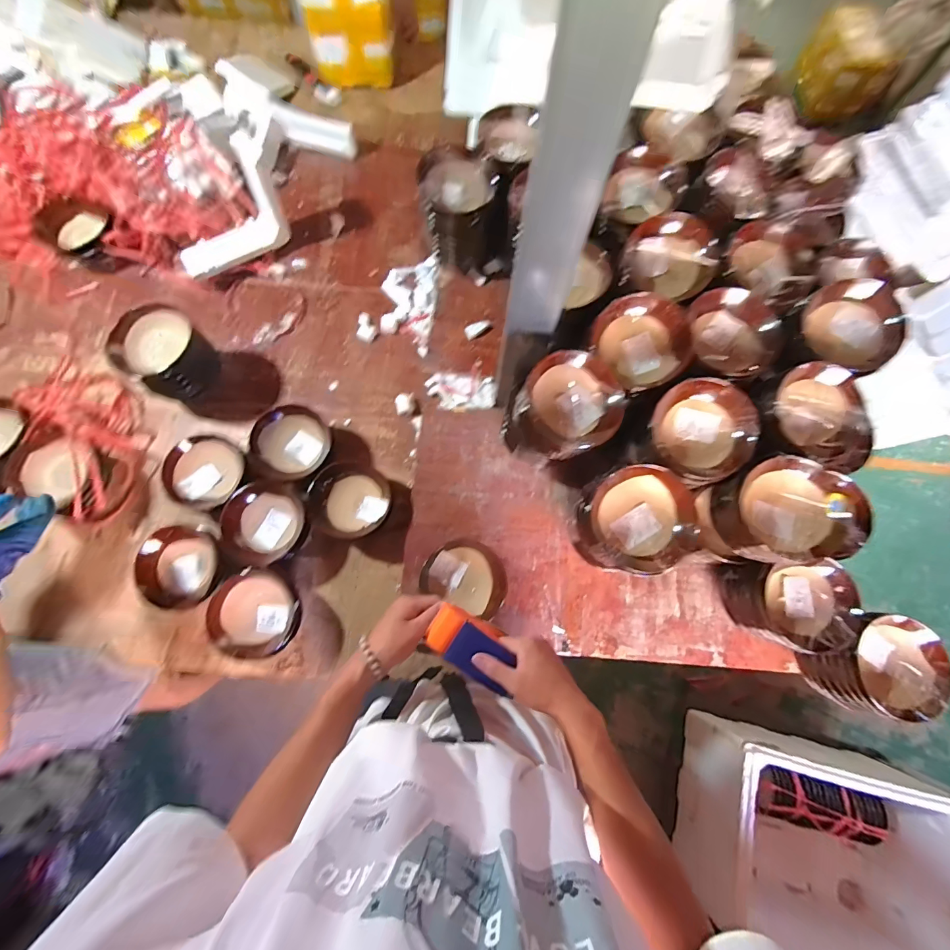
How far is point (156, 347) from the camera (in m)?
0.80
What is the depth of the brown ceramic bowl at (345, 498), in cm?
85.4
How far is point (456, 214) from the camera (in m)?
0.86
